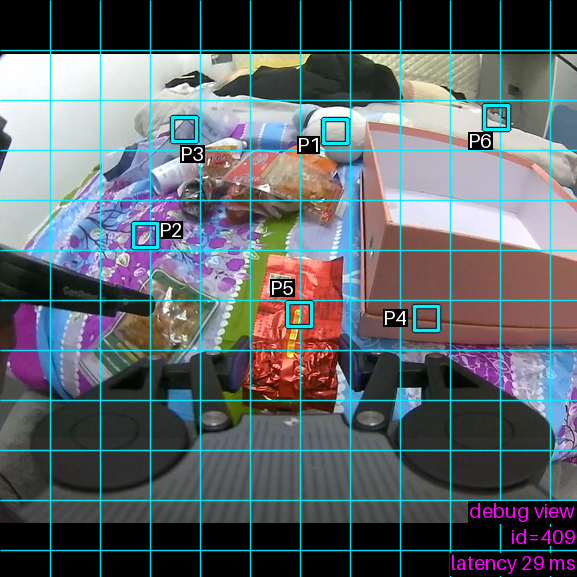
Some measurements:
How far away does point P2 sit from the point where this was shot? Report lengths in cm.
34.2 cm
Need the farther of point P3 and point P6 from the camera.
Point P6
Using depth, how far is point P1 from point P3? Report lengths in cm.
29.6 cm
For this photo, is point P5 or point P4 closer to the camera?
Point P5
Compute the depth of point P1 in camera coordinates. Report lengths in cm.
45.4 cm
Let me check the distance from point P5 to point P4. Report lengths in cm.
12.0 cm
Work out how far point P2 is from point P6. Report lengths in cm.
154.8 cm
